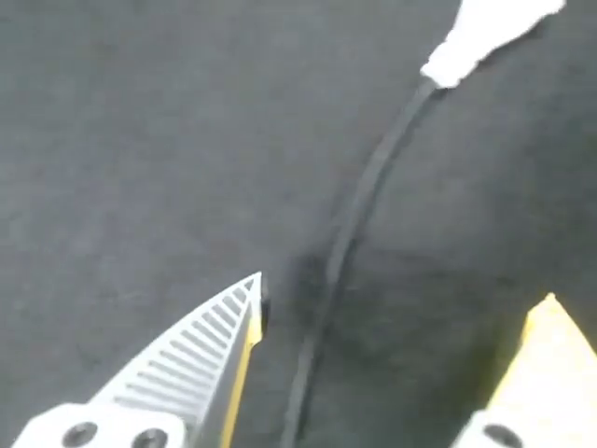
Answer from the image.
**The surface at (442, 254) is how far from the camera?**
Roughly 12.9 cm.

**Can you tell how far the white plug located at (484, 34) is from the camera?**
Roughly 12.3 cm.

**Which one is closer up, the surface at (298, 274) or the surface at (136, 381)?**
The surface at (136, 381).

